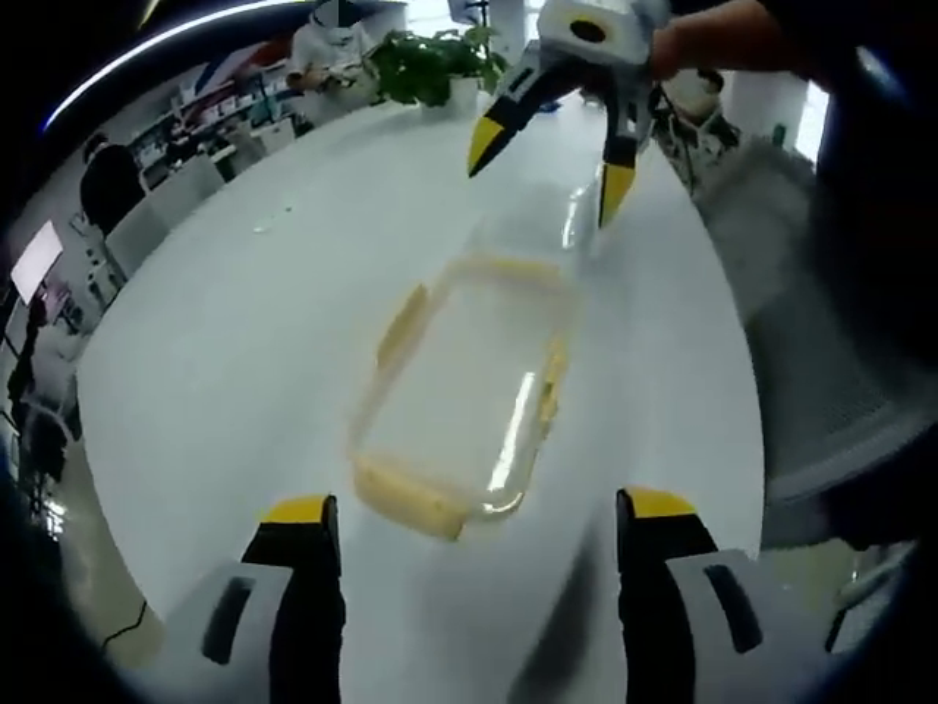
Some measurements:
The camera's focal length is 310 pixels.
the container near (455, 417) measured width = 4.7 in
